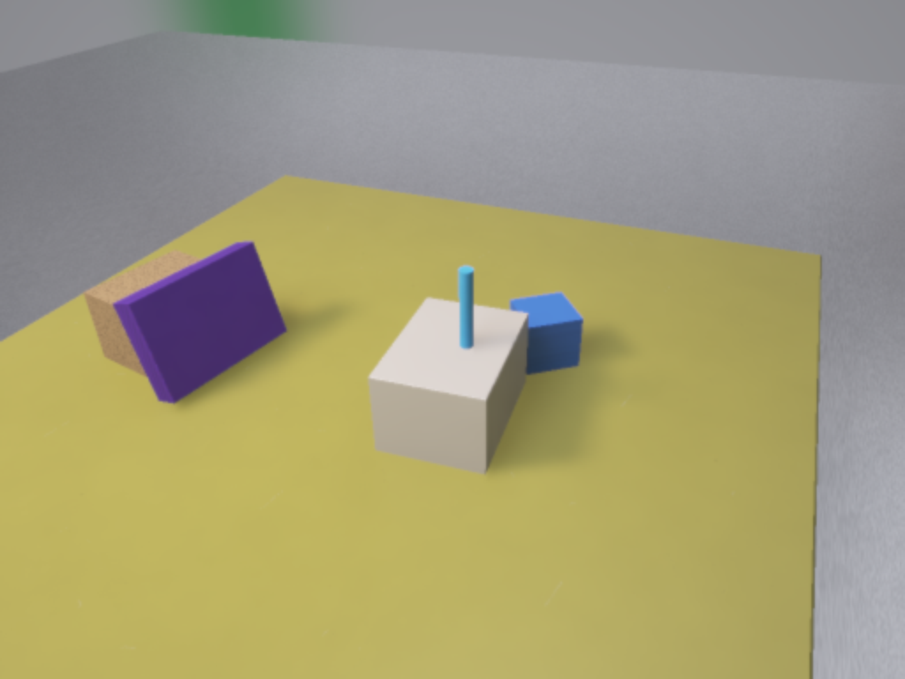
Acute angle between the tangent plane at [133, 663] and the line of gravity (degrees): 90°
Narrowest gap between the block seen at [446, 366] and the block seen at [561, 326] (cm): 0.9 cm
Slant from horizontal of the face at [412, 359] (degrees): 0°
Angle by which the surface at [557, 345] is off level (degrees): 90°
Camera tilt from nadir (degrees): 57°
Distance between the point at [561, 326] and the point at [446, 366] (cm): 11.7 cm
